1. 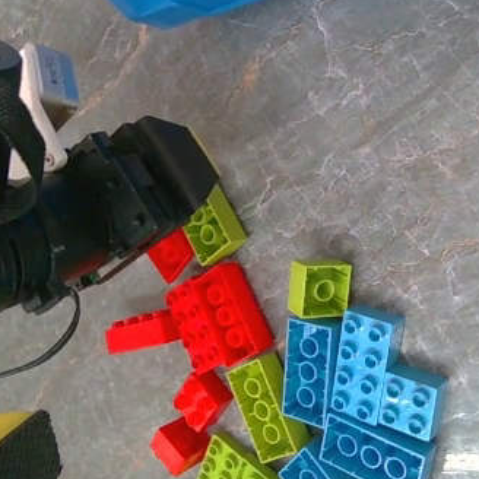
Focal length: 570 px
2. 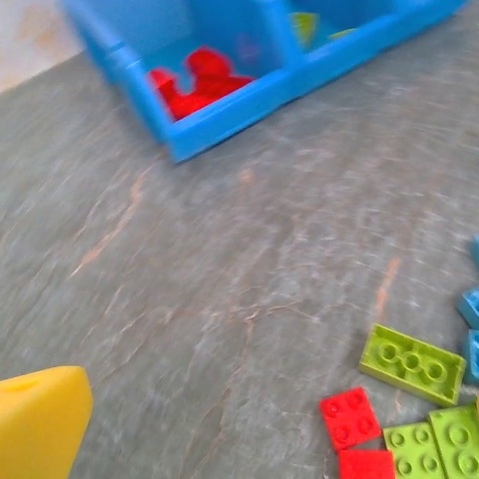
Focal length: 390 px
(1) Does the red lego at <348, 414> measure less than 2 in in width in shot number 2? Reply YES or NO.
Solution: YES
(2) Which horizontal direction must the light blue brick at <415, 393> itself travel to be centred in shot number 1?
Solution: left
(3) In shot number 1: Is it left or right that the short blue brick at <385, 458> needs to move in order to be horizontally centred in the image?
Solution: left
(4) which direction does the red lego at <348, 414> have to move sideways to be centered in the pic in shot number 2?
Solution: left
